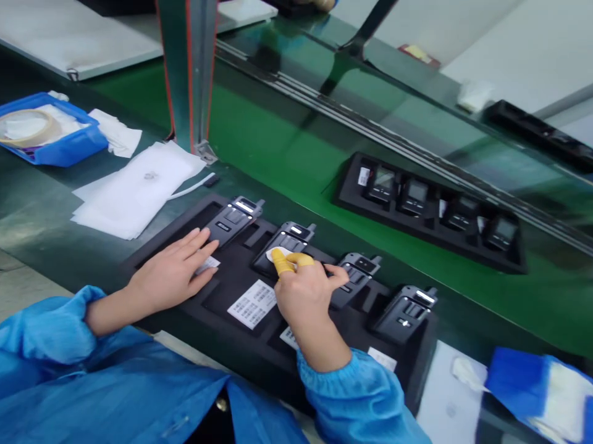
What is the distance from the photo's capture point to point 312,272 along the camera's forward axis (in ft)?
0.872

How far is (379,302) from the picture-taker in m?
0.386

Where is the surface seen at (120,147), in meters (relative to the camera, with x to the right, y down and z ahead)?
(-0.331, -0.190, 0.310)

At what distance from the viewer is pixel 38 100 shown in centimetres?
23.6

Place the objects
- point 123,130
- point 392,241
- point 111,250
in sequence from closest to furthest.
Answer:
point 111,250 < point 123,130 < point 392,241

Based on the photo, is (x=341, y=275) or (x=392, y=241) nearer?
(x=341, y=275)

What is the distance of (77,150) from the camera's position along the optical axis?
0.253 meters

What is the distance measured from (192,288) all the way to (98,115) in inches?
18.29

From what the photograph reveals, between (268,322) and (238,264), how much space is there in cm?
11.9

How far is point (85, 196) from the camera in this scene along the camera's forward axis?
0.824ft

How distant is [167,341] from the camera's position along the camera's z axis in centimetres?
23.8

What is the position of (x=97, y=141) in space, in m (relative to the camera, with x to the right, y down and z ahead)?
(-0.346, -0.191, 0.276)

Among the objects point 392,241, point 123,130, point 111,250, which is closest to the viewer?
point 111,250

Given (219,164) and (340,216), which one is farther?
(340,216)

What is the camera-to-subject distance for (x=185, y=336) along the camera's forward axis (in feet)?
0.804

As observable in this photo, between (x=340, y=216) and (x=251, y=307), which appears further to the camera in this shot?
(x=340, y=216)

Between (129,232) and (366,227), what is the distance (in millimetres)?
462

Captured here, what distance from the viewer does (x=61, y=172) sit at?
0.258m

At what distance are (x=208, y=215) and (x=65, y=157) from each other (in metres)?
0.267

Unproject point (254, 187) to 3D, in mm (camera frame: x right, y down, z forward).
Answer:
(-88, -93, 398)

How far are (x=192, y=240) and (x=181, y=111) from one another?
0.263 meters

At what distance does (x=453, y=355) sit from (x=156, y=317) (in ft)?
1.711

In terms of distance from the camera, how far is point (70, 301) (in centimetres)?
15.4
